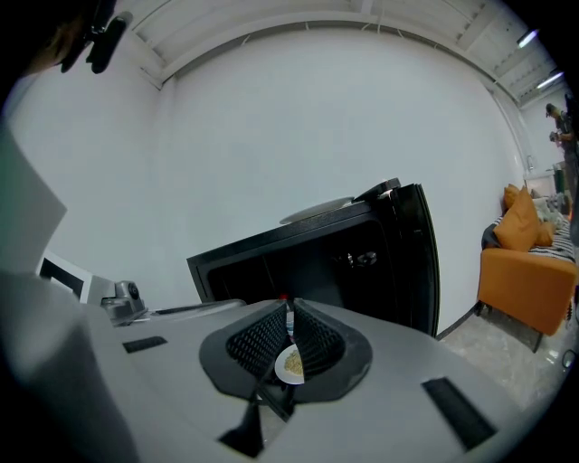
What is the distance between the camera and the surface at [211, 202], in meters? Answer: 0.580 m
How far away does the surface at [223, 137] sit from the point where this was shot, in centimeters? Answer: 57.2 cm
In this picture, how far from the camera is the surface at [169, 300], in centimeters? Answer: 57.4 cm
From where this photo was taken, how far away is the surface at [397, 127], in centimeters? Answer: 48.2 cm
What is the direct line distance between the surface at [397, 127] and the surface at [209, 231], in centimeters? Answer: 106.6 cm
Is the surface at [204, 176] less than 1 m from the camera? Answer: yes
